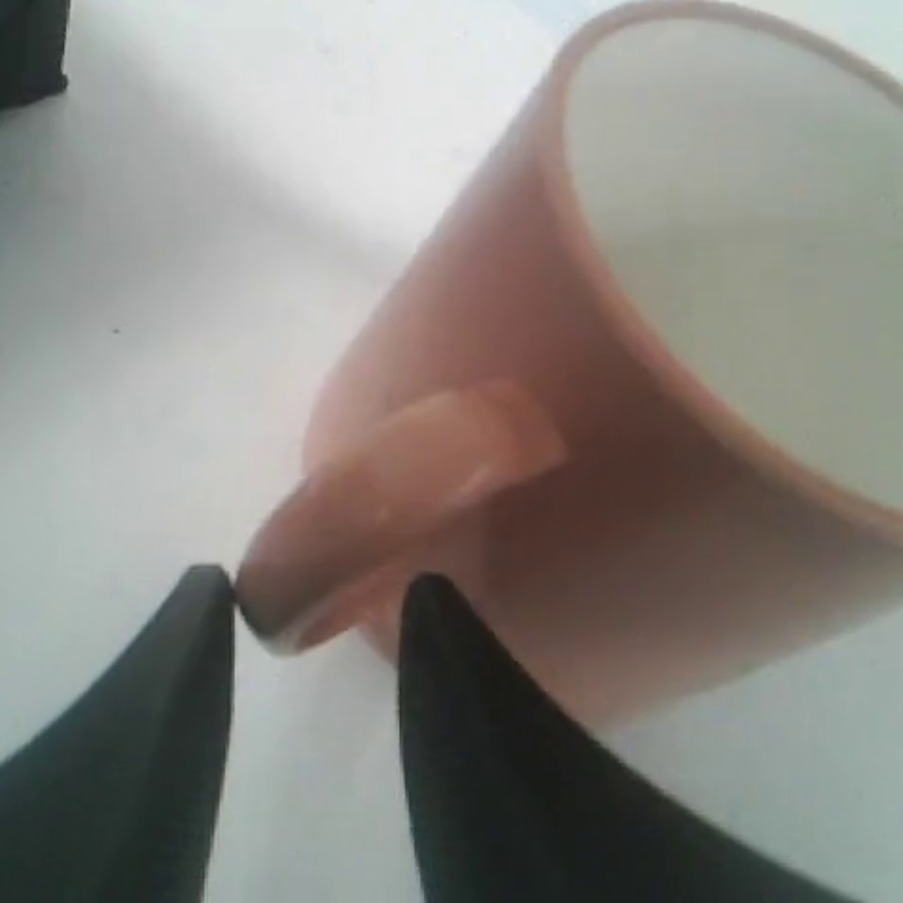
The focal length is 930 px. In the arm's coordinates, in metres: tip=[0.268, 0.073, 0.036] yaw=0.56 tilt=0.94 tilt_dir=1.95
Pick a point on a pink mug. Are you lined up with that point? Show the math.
Pink mug: at (637, 508)
Going straight down, the gripper lands at: (264, 757)
Gap right in the picture ≈ 0.027 m
Gap up in the picture ≈ 0.013 m
Picture right, in the arm's axes = (cos(yaw), sin(yaw)) = (cos(0.56), sin(0.56)) = (0.847, 0.531)
Picture up, in the arm's axes = (-sin(yaw), cos(yaw)) = (-0.531, 0.847)
Move = gap right · picture right + gap up · picture up = 0.027 · (0.847, 0.531) + 0.013 · (-0.531, 0.847) = (0.016, 0.025) m
Goal = tip + move = (0.268, 0.073) + (0.016, 0.025) = (0.284, 0.098) m
Length of the move = √(0.016² + 0.025²) = 0.030 m
Lined up (within 0.02 m)? 0.030 ≥ 0.02, so no
